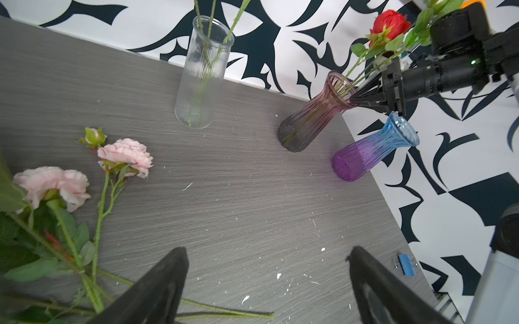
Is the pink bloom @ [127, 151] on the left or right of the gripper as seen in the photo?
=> Left.
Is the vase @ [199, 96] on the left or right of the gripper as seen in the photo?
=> Left.
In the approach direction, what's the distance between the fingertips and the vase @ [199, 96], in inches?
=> ~12.2 inches.
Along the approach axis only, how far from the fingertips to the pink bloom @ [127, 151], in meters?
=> ~0.192 meters.
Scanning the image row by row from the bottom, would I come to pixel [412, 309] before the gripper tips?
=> Yes.
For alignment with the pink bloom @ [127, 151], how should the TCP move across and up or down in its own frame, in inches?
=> 8.3 inches to the left; 1.3 inches down.
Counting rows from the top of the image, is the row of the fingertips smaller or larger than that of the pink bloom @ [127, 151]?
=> Larger.
